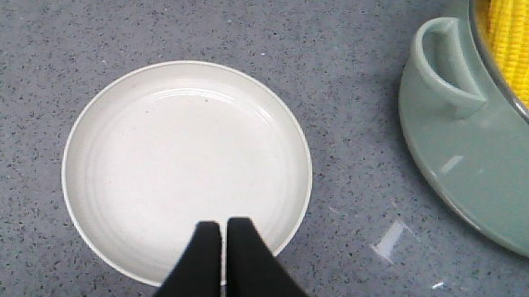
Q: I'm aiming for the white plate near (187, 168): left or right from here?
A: Left
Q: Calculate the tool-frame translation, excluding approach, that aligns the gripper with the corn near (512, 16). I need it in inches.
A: 7.9 inches right / 1.2 inches up
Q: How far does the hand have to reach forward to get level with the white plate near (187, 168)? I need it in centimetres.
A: 23.9 centimetres
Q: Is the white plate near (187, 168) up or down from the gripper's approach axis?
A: Down
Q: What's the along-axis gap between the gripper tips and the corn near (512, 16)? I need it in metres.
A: 0.221 metres
